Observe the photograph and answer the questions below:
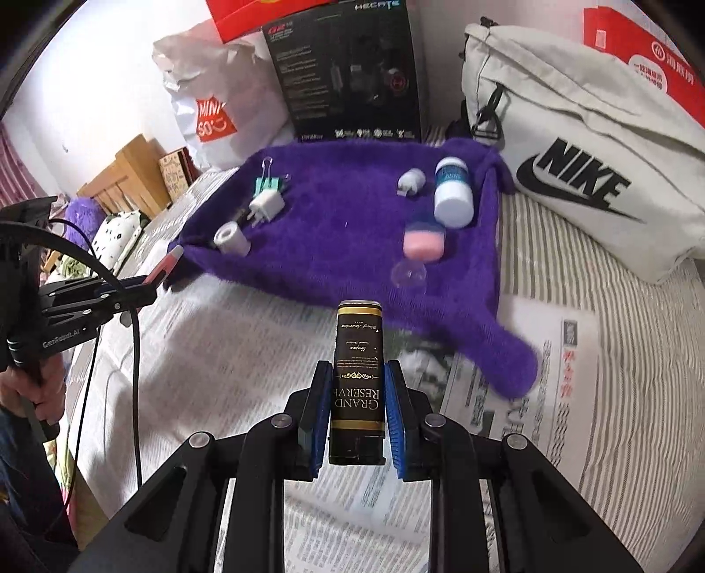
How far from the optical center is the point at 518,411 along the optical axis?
0.470 ft

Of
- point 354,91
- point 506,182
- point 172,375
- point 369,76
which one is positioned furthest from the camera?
point 354,91

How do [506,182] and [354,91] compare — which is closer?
[506,182]

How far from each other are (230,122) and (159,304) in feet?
0.933

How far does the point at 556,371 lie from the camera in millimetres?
146

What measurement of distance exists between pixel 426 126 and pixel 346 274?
296 mm

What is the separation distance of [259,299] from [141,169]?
0.843 metres

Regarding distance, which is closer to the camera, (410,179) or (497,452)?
(497,452)

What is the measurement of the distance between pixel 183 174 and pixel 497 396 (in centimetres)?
91.9

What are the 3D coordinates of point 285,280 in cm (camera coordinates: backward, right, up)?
(-20.3, -5.6, 1.5)

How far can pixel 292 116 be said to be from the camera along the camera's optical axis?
1.174 ft

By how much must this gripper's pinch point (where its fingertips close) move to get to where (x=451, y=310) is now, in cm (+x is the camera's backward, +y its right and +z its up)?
(-2.4, 5.4, 3.0)

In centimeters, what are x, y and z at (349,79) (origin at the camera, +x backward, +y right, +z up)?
(-28.1, -1.2, 30.1)

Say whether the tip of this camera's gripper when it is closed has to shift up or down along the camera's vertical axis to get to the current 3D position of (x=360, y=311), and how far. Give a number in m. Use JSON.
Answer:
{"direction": "up", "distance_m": 0.031}

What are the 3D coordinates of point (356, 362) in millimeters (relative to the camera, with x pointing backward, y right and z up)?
(-118, -1, -28)

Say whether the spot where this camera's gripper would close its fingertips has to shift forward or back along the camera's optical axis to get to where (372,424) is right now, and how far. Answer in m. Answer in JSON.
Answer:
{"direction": "back", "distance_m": 0.024}

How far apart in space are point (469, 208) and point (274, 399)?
219mm

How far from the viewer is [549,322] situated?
165mm

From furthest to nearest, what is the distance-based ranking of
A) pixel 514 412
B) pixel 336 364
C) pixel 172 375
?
pixel 172 375 → pixel 514 412 → pixel 336 364

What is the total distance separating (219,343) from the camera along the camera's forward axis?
21.8 centimetres

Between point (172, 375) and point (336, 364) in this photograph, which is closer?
point (336, 364)

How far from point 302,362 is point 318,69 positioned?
0.379 m

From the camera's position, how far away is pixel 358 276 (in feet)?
0.729

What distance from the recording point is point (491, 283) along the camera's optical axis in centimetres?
15.9

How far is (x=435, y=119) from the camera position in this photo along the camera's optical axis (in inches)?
14.54

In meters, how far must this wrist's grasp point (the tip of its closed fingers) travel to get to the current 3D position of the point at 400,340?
0.068

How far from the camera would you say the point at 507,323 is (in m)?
0.176
